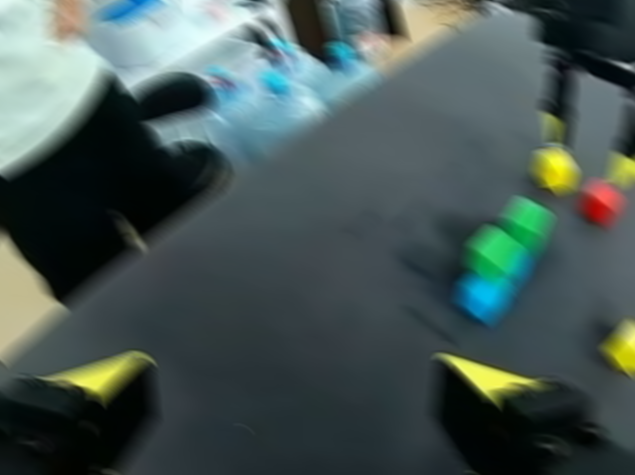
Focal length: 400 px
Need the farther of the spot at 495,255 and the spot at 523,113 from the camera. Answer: spot at 523,113
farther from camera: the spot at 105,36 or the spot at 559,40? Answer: spot at 105,36
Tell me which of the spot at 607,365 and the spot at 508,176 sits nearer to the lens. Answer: spot at 607,365
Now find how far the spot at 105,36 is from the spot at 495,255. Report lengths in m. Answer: 1.511
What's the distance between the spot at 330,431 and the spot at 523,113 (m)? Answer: 0.452
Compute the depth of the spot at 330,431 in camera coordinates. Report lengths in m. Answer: 0.285
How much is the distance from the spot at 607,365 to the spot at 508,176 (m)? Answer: 0.233
